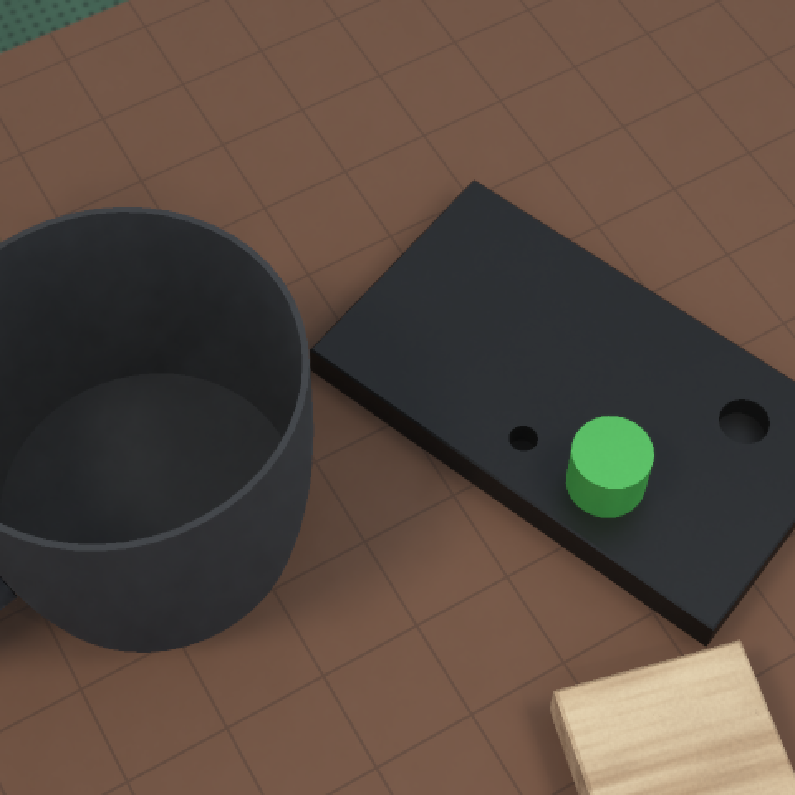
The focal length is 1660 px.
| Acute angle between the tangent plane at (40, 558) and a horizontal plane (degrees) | 90 |
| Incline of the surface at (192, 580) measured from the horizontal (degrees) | 88 |
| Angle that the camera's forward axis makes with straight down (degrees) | 30 |
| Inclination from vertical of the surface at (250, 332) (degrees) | 3 |
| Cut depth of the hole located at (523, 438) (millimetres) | 7 |
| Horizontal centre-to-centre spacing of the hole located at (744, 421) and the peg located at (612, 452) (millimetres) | 38 |
